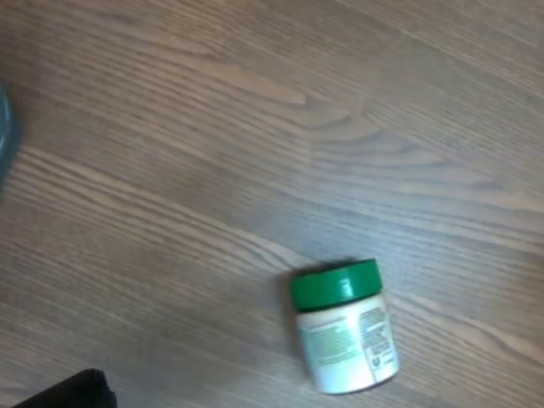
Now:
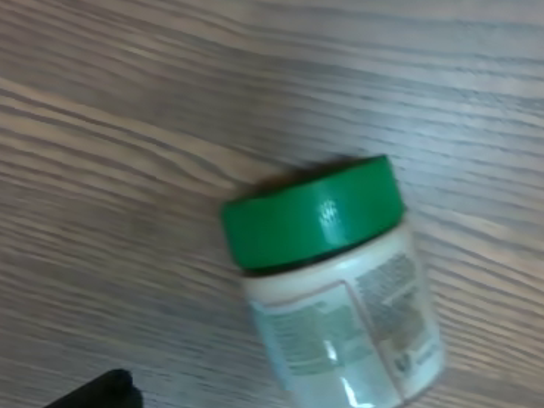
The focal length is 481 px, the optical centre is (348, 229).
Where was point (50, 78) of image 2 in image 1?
[201, 205]
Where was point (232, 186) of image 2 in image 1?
[289, 269]
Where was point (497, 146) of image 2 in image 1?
[433, 259]
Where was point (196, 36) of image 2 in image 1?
[280, 190]
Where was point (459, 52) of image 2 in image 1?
[414, 209]
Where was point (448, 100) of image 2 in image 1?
[408, 233]
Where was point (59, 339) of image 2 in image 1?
[178, 352]
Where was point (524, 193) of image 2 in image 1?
[448, 286]
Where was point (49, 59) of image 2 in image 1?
[202, 196]
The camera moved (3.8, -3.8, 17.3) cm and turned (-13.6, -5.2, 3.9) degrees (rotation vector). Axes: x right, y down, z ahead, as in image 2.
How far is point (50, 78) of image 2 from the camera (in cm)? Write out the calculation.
In image 1: (201, 205)
Lens distortion: small
With the camera's turn undone = (201, 205) rotated by (13.6, 5.2, -3.9) degrees = (238, 98)
Disparity in x = 238 - 50 = 188 px
Pixels from centre = 238 - 348 = -110 px
Depth = (focal length · move right - pixels from centre · move ahead) / disparity = (481 · 3.8 - (-110) · 17.3) / 188 = (1827.8 - (-1903)) / 188 = 3730.8 / 188 = 19.8 cm
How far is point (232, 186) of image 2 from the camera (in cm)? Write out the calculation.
In image 1: (289, 269)
Lens distortion: small
With the camera's turn undone = (289, 269) rotated by (13.6, 5.2, -3.9) degrees = (332, 157)
Disparity in x = 332 - 232 = 100 px
Pixels from centre = 332 - 348 = -16 px
Depth = (focal length · move right - pixels from centre · move ahead) / disparity = (481 · 3.8 - (-16) · 17.3) / 100 = (1827.8 - (-276.8)) / 100 = 2104.6 / 100 = 21.0 cm
